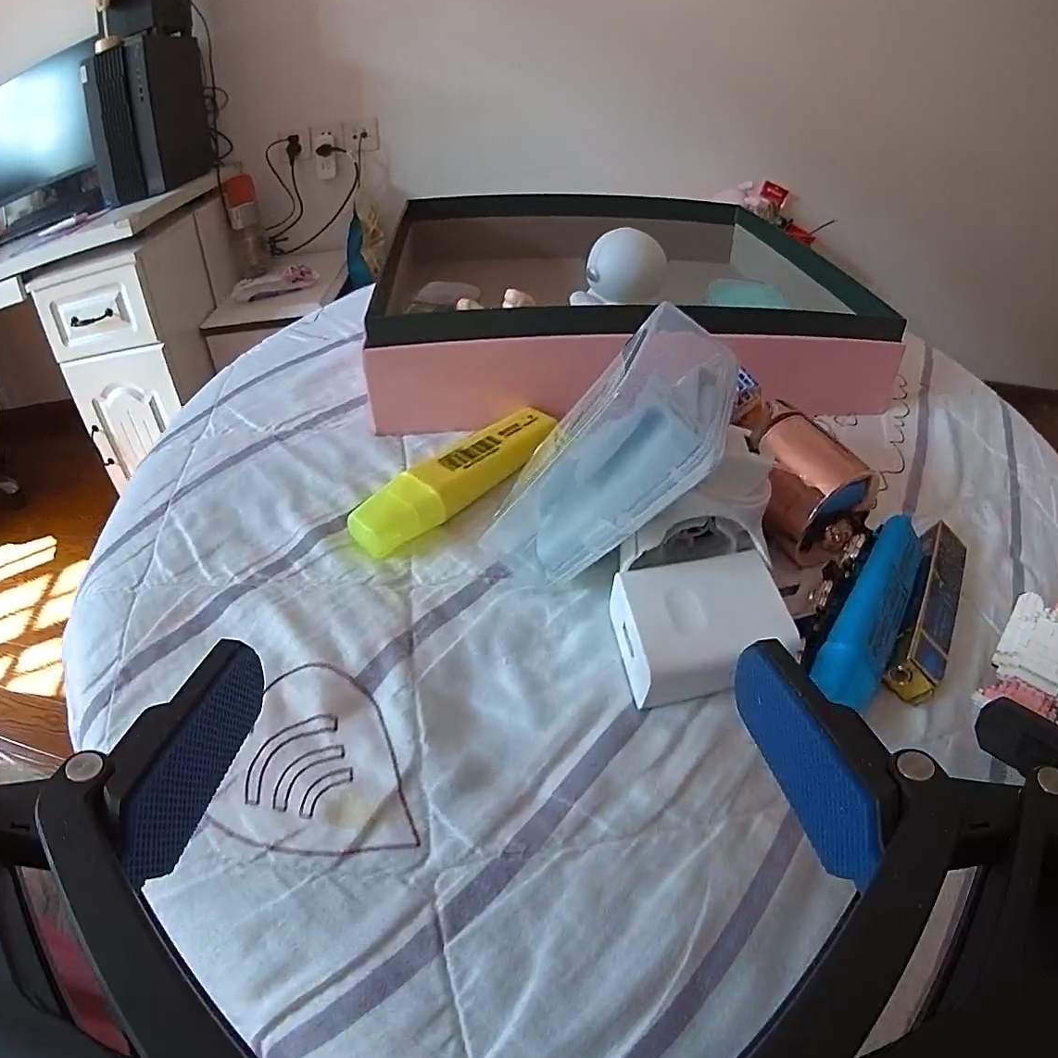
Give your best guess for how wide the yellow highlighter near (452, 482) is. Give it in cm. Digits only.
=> 2.5
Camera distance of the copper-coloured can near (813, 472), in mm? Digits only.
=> 183
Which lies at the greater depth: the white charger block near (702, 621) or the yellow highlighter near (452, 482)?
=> yellow highlighter
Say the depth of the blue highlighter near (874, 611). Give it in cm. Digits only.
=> 14.7
